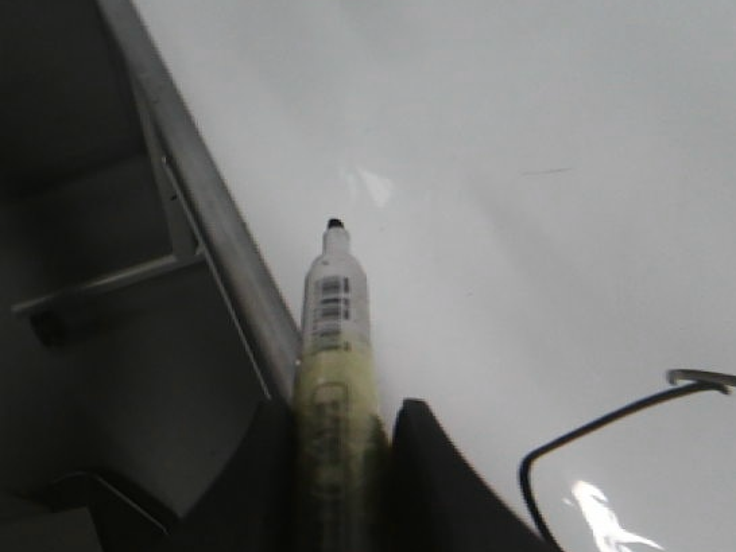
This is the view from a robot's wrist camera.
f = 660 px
Prompt: the surface at (24,202) further than 63 centimeters from cam
(1) No
(2) Yes
Response: 2

Prompt: Has the surface at (262,427) got more than 20 centimeters of space between it and the camera?
(1) Yes
(2) No
Response: 2

Prompt: What's the camera's distance to the surface at (686,82)?
(1) 5.8 centimeters
(2) 11.7 centimeters
(3) 23.5 centimeters
Response: 3

Prompt: Please determine how far apart the surface at (262,427) and the surface at (686,82) are.
(1) 20.6 centimeters
(2) 41.3 centimeters
Response: 1

Prompt: I'd like to know which is nearer the camera: the surface at (194,7) or the surface at (495,189).
(1) the surface at (495,189)
(2) the surface at (194,7)
Response: 1

Prompt: distance camera the surface at (562,261)
(1) 24.4 centimeters
(2) 16.8 centimeters
Response: 1

